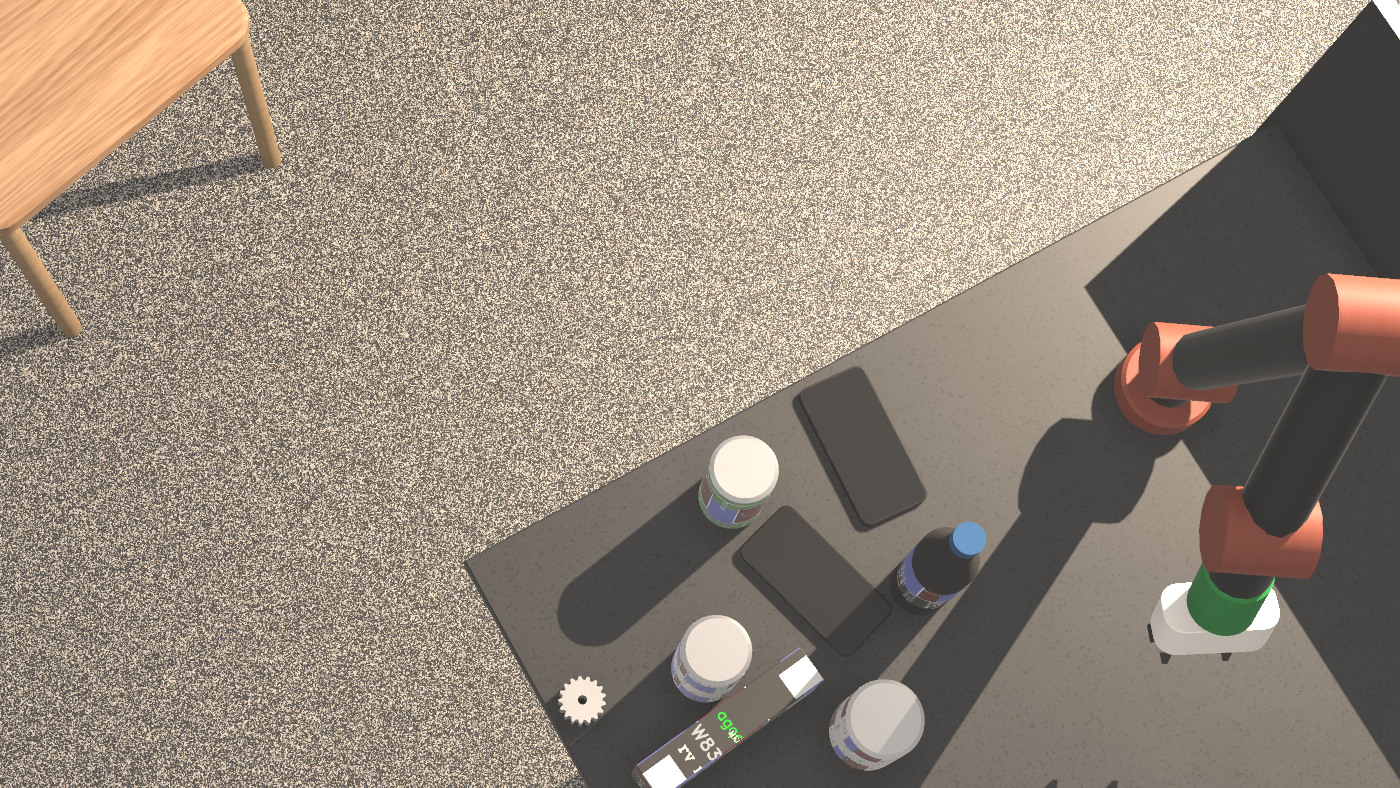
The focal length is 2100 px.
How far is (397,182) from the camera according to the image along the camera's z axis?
311.5cm

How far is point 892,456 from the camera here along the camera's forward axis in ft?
6.92

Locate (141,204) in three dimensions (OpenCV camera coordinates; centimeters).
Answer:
(-81.8, -27.7, 307.0)

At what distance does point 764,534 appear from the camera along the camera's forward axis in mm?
2074

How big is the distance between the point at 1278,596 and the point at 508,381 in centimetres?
129.0

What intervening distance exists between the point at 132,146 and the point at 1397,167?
1837 millimetres

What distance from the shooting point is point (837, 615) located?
2058mm

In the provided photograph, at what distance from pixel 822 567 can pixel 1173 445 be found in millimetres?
390

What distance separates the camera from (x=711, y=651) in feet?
6.31

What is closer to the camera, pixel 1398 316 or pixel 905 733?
pixel 1398 316

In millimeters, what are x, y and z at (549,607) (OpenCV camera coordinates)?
(-147, 208, 2043)

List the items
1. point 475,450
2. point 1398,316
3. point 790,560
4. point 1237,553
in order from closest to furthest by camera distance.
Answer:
point 1398,316
point 1237,553
point 790,560
point 475,450

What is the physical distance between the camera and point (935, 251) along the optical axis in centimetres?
316.4

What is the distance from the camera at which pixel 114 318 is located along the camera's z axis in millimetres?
3020

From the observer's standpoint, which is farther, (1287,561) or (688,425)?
(688,425)

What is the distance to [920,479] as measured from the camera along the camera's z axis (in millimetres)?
2104

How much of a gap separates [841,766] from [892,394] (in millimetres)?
380

